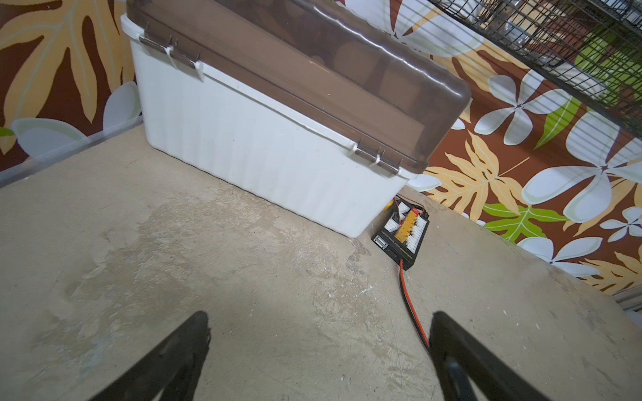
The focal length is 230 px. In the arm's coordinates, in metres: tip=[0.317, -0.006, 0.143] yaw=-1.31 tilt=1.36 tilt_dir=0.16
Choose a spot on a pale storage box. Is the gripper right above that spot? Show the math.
Pale storage box: at (286, 98)
Going straight down, the gripper lands at: (246, 400)
Error right in the picture ≈ -0.037 m, after correcting for the viewing angle (in raw pixels, the point is right of the landing spot)
Error up in the picture ≈ 0.186 m
Picture right, in the arm's axes = (cos(yaw), sin(yaw)) = (cos(-1.31), sin(-1.31)) = (0.258, -0.966)
Picture up, in the arm's axes = (-sin(yaw), cos(yaw)) = (0.966, 0.258)
Move = error right * picture right + error up * picture up = -0.037 * (0.258, -0.966) + 0.186 * (0.966, 0.258) = (0.170, 0.084) m
New position = tip + move = (0.317, -0.006) + (0.170, 0.084) = (0.487, 0.078) m
Length of the move = sqrt(0.170^2 + 0.084^2) = 0.190 m
Lined up (within 0.02 m)? 0.190 >= 0.02, so no
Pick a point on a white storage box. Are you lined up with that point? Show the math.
White storage box: at (217, 123)
Going straight down, the gripper lands at: (246, 400)
Error right in the picture ≈ -0.098 m
Error up in the picture ≈ 0.200 m
Picture right, in the arm's axes = (cos(yaw), sin(yaw)) = (cos(-1.31), sin(-1.31)) = (0.258, -0.966)
Picture up, in the arm's axes = (-sin(yaw), cos(yaw)) = (0.966, 0.258)
Move = error right * picture right + error up * picture up = -0.098 * (0.258, -0.966) + 0.200 * (0.966, 0.258) = (0.168, 0.146) m
New position = tip + move = (0.317, -0.006) + (0.168, 0.146) = (0.485, 0.140) m
Length of the move = sqrt(0.168^2 + 0.146^2) = 0.223 m
Lined up (within 0.02 m)? 0.223 >= 0.02, so no
